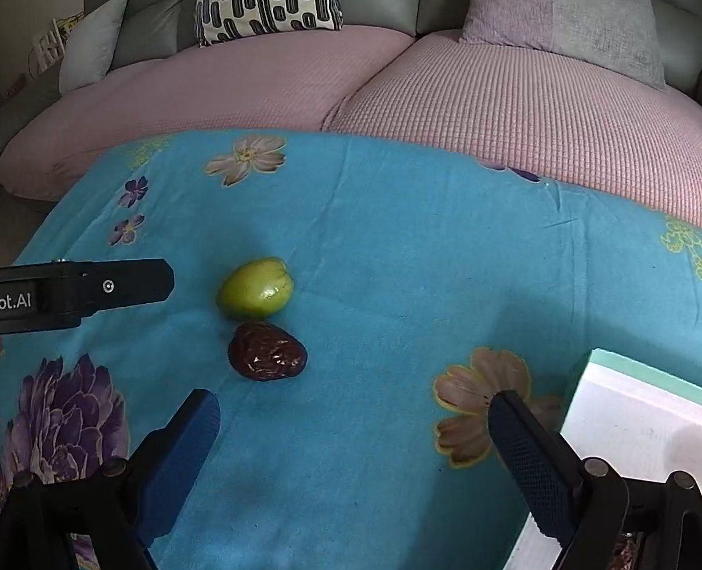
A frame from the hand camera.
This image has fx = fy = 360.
**Determine the distance from the wrinkled dark red fruit at (x=267, y=351) to the blue flowered cloth at (x=382, y=257). No need to be exact. Write numbers in words.**
One hundred one millimetres.

**What is the distance between the camera and the green fruit at (x=256, y=287)? No need to be exact. Write numbers in words.**
Two hundred eight millimetres.

**Does the point at (x=131, y=399) lie beyond 300 millimetres of the camera?**
No.

**Checking: how far is the point at (x=149, y=113) from the green fruit at (x=256, y=287)? No need to be exact. Write numbers in words.**
Five hundred nineteen millimetres.

